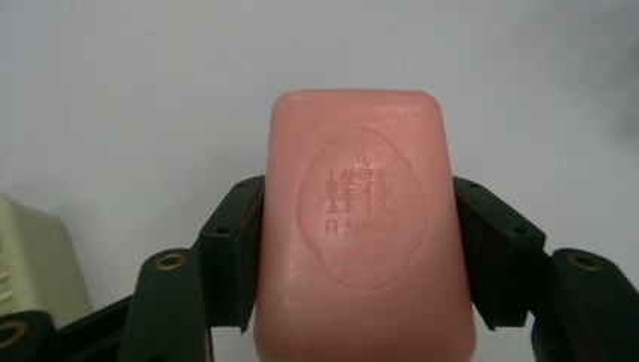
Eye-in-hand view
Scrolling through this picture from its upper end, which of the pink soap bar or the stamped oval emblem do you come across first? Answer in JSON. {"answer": "the stamped oval emblem"}
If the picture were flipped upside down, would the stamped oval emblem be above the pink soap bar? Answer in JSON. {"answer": "no"}
